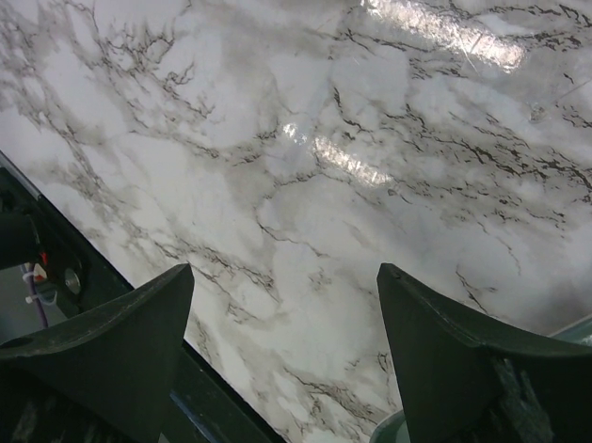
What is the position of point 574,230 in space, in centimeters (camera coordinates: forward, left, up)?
(15.0, -11.6, -0.4)

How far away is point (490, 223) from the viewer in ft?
0.55

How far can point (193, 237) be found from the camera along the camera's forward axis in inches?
11.29

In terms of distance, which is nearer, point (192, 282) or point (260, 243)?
point (192, 282)

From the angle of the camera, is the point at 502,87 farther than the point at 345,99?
No

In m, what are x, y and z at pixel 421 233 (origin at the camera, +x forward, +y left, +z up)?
(0.187, -0.063, -0.006)

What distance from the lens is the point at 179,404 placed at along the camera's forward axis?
35.5 centimetres

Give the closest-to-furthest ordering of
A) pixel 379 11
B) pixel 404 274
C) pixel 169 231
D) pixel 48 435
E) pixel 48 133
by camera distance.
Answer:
pixel 48 435 < pixel 404 274 < pixel 379 11 < pixel 169 231 < pixel 48 133

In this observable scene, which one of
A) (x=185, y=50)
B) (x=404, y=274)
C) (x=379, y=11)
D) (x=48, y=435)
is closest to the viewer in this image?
(x=48, y=435)

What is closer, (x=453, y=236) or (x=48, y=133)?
(x=453, y=236)

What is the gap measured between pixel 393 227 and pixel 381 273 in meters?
0.06

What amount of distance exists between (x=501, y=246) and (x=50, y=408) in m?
0.17

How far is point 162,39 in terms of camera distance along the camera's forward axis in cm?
25.5

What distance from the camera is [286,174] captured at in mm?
224

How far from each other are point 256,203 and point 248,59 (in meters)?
0.09

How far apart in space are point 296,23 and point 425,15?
68mm

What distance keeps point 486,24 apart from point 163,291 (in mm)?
163

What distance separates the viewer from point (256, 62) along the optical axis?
21.7 cm

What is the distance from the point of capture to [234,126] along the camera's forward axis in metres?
0.24

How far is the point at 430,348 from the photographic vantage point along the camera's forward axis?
9.0 cm

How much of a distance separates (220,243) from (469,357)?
22.0cm

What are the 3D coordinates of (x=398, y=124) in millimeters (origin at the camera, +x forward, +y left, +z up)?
(181, -50, 47)

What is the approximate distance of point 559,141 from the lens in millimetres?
146
